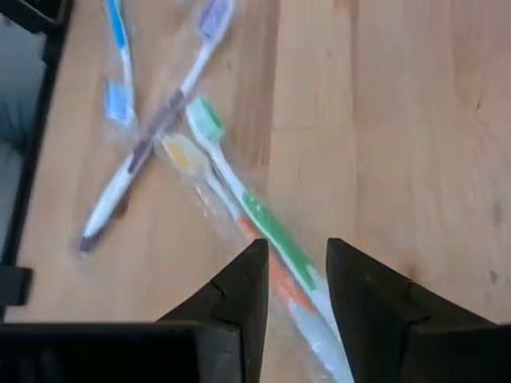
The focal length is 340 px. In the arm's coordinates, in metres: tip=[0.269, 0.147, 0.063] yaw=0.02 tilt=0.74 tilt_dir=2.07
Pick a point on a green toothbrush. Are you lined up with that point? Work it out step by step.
Green toothbrush: pixel (261, 222)
Spot straight below the gripper: (337, 265)
Error right in the picture ≈ -0.039 m
Error up in the picture ≈ 0.023 m
Picture right, in the arm's axes = (cos(yaw), sin(yaw)) = (cos(0.02), sin(0.02)) = (1.000, 0.020)
Picture up, in the arm's axes = (-sin(yaw), cos(yaw)) = (-0.020, 1.000)
Move = error right * picture right + error up * picture up = -0.039 * (1.000, 0.020) + 0.023 * (-0.020, 1.000) = (-0.039, 0.022) m
Target = tip + move = (0.269, 0.147) + (-0.039, 0.022) = (0.230, 0.169) m
Distance to move = sqrt((-0.039)^2 + 0.022^2) = 0.045 m
Lined up (within 0.02 m)? 0.045 >= 0.02, so no
